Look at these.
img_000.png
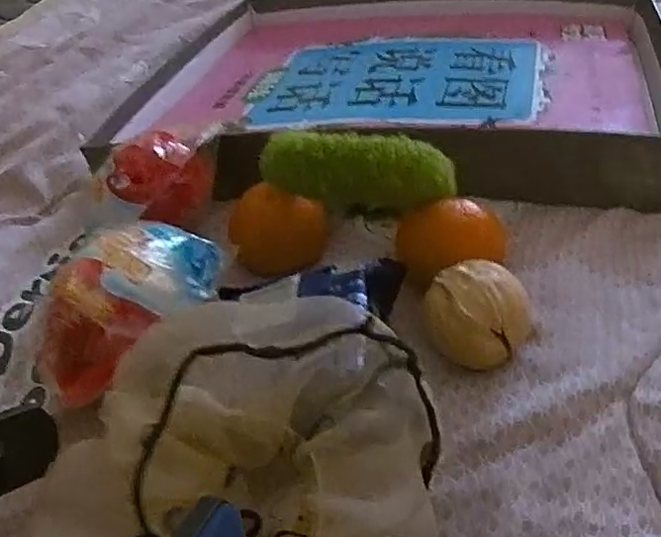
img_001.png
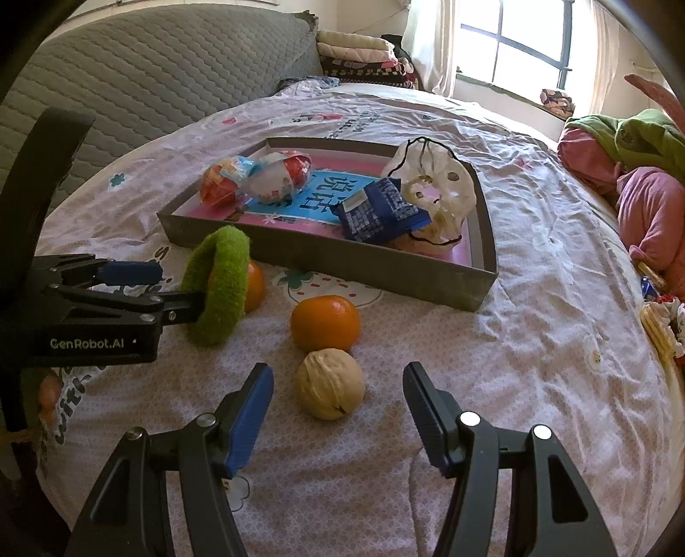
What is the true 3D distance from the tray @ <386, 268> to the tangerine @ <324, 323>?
64 mm
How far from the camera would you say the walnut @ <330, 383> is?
112 mm
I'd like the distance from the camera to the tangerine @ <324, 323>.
132 mm
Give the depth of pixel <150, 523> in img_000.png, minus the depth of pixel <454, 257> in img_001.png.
-71 mm
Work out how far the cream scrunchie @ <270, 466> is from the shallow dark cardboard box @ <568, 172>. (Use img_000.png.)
172 mm
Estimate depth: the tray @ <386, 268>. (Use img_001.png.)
171 mm
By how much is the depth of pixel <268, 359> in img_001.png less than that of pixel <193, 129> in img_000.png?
111 mm
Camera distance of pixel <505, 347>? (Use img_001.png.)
149 mm
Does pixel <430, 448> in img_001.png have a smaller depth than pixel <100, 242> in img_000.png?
yes
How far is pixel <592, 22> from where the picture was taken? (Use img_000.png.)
379 mm
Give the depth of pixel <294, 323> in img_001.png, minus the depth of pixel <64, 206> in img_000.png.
-193 mm
